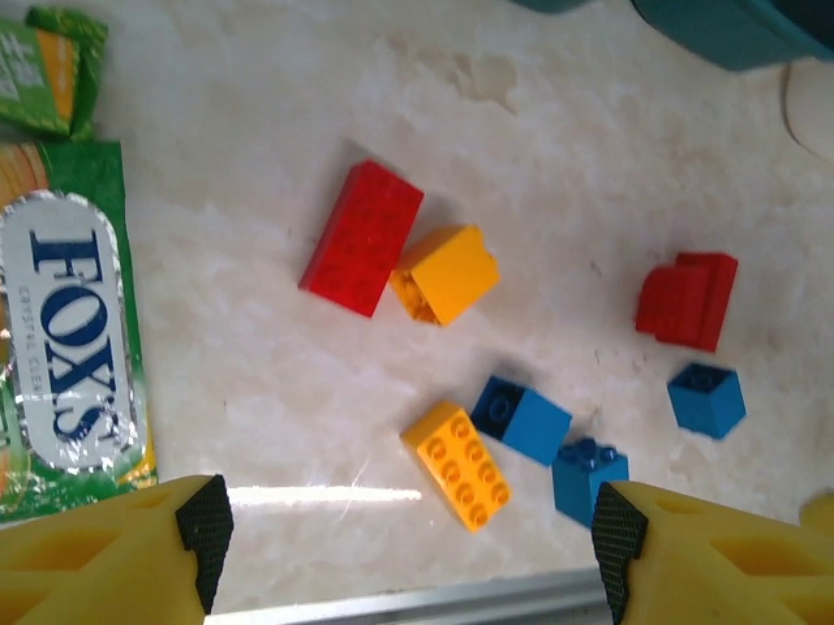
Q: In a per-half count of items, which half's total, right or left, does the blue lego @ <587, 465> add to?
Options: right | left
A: right
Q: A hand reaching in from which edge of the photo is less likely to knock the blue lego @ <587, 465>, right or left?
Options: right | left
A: left
